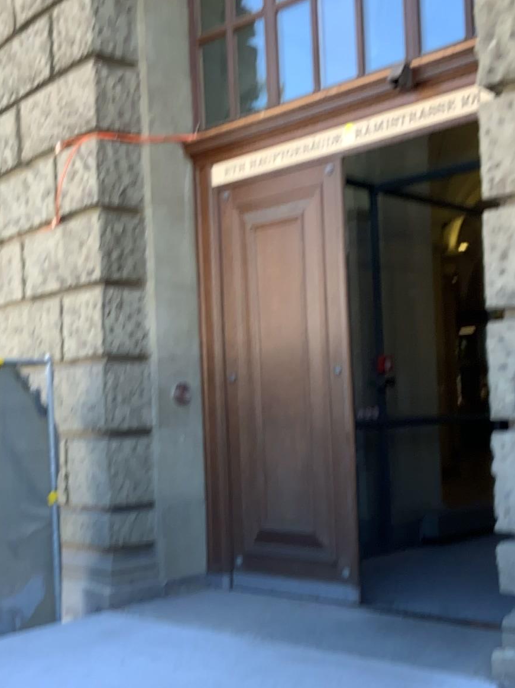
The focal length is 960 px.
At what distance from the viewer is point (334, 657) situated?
4.76m

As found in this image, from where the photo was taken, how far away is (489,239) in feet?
14.4

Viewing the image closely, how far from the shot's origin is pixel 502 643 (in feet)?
14.4

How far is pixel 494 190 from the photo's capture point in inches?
172
